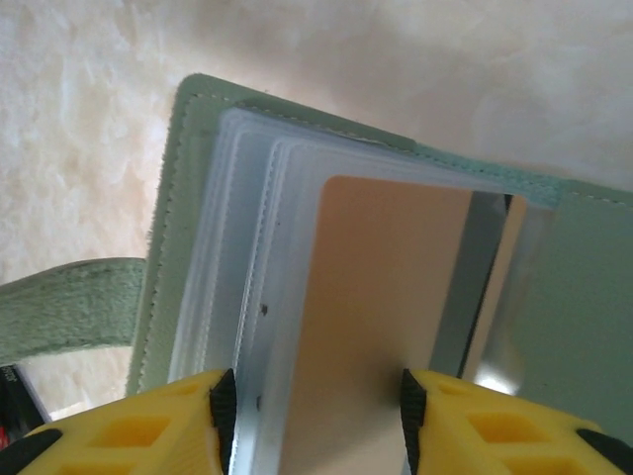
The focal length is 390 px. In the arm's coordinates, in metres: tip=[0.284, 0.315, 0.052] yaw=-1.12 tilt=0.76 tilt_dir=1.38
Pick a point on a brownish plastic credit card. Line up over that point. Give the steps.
Brownish plastic credit card: at (376, 317)
Going straight down, the gripper lands at: (319, 388)
Offset right in the image: about 0.011 m
Offset up in the image: about 0.017 m
Image right, in the arm's axes = (cos(yaw), sin(yaw)) = (cos(-1.12), sin(-1.12)) = (0.436, -0.900)
Image up, in the arm's axes = (-sin(yaw), cos(yaw)) = (0.900, 0.436)
Move = offset right * image right + offset up * image up = 0.011 * (0.436, -0.900) + 0.017 * (0.900, 0.436) = (0.020, -0.002) m
New position = tip + move = (0.284, 0.315) + (0.020, -0.002) = (0.304, 0.313) m
Length of the move = sqrt(0.020^2 + (-0.002)^2) = 0.02010 m
Lined up before the move (within 0.02 m)? 0.02010 >= 0.02, so no
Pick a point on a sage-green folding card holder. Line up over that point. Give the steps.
Sage-green folding card holder: at (189, 198)
Going straight down, the gripper lands at: (319, 388)
Offset right in the image: about -0.015 m
Offset up in the image: about 0.045 m
Image right, in the arm's axes = (cos(yaw), sin(yaw)) = (cos(-1.12), sin(-1.12)) = (0.436, -0.900)
Image up, in the arm's axes = (-sin(yaw), cos(yaw)) = (0.900, 0.436)
Move = offset right * image right + offset up * image up = -0.015 * (0.436, -0.900) + 0.045 * (0.900, 0.436) = (0.034, 0.033) m
New position = tip + move = (0.284, 0.315) + (0.034, 0.033) = (0.318, 0.348) m
Length of the move = sqrt(0.034^2 + 0.033^2) = 0.047 m
Lined up before the move (within 0.02 m)? 0.047 >= 0.02, so no
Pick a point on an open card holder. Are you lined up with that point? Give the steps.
Open card holder: at (189, 229)
Going straight down, the gripper lands at: (319, 388)
Offset right in the image: about -0.016 m
Offset up in the image: about 0.039 m
Image right, in the arm's axes = (cos(yaw), sin(yaw)) = (cos(-1.12), sin(-1.12)) = (0.436, -0.900)
Image up, in the arm's axes = (-sin(yaw), cos(yaw)) = (0.900, 0.436)
Move = offset right * image right + offset up * image up = -0.016 * (0.436, -0.900) + 0.039 * (0.900, 0.436) = (0.028, 0.031) m
New position = tip + move = (0.284, 0.315) + (0.028, 0.031) = (0.312, 0.346) m
Length of the move = sqrt(0.028^2 + 0.031^2) = 0.042 m
Lined up (within 0.02 m)? 0.042 >= 0.02, so no
